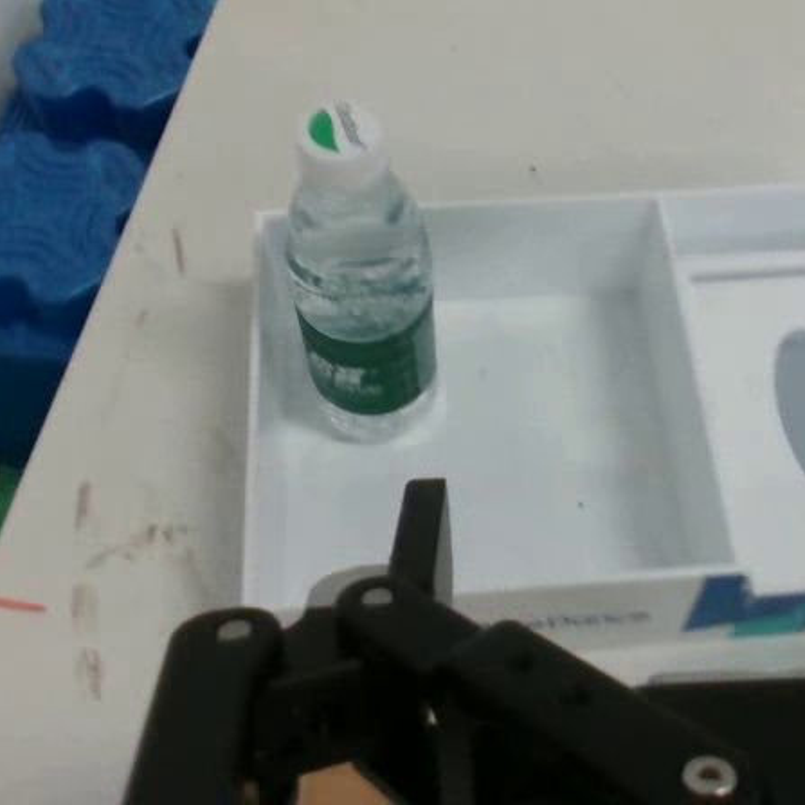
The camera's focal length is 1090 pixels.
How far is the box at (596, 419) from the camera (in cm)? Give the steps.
True size ≈ 20.7 cm
Edges: (585, 198), (609, 643)
Size in pixels = √((609 − 585)² + (643 − 198)²) = 446 px
Distance = focal length × true size / size in pixels = 1090 × 20.7 / 446 = 50.6 cm
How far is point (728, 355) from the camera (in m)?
0.486
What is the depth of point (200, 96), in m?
0.662
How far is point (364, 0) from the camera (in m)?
0.716
